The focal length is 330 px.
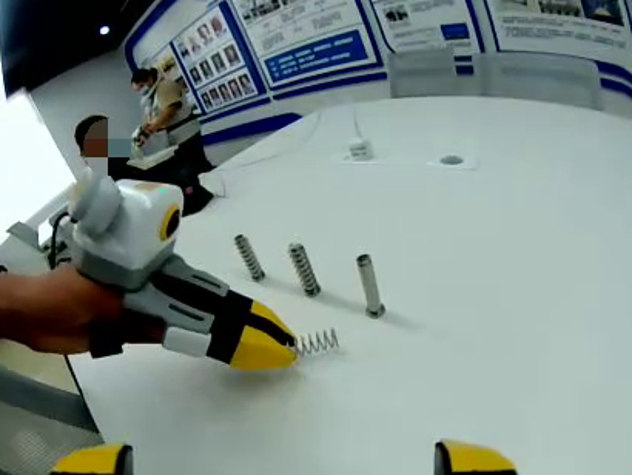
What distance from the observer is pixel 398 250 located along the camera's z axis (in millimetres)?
337

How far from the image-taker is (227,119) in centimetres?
338.6

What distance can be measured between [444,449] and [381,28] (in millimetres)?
2407

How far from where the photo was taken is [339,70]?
90.79 inches

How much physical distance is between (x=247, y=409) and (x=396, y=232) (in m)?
0.249

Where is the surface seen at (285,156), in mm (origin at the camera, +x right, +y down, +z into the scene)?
(-70, -200, 779)

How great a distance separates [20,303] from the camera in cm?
16.1

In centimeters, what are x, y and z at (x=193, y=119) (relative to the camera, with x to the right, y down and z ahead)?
(-99.1, -103.2, 247.7)

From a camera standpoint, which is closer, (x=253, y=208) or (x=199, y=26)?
(x=253, y=208)

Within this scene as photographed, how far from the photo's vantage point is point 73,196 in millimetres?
160

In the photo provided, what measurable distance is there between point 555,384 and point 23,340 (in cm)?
39.9

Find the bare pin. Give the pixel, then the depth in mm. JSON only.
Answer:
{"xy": [369, 287], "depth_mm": 255}

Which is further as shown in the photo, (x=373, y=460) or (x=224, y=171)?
(x=224, y=171)

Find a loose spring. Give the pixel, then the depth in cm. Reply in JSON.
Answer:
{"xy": [318, 341], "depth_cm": 25.9}

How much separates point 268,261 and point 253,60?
289.2 centimetres

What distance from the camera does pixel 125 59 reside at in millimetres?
3719

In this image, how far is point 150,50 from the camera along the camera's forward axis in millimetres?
3326

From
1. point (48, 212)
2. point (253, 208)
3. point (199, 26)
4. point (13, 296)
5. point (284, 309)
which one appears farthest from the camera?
point (48, 212)

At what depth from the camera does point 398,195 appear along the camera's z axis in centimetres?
44.1
